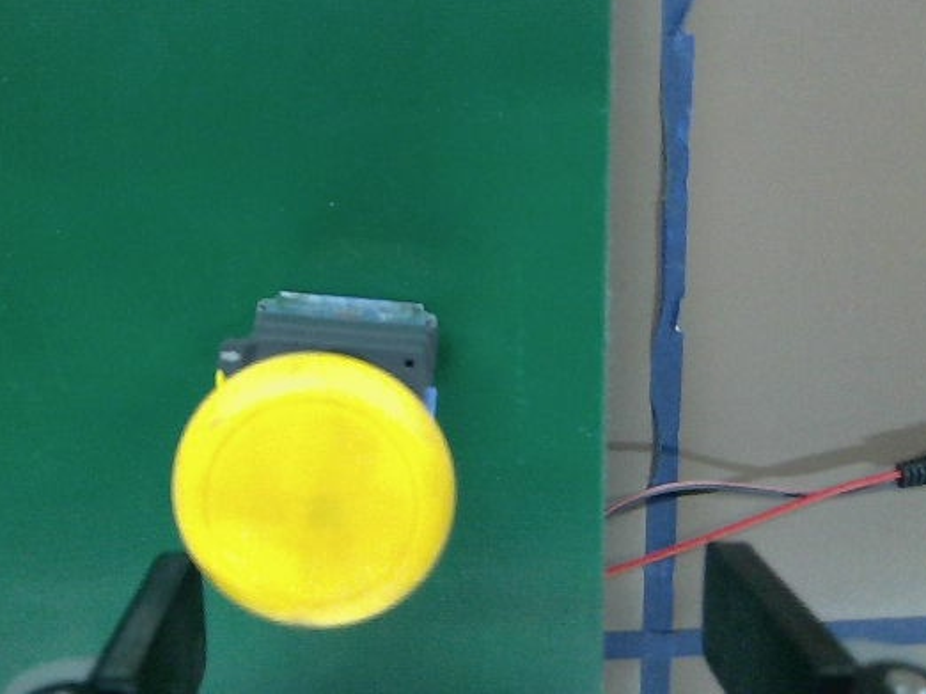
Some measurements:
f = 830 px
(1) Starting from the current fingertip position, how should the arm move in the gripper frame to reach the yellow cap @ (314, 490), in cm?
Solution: left 2.3, up 2.4, back 2.4
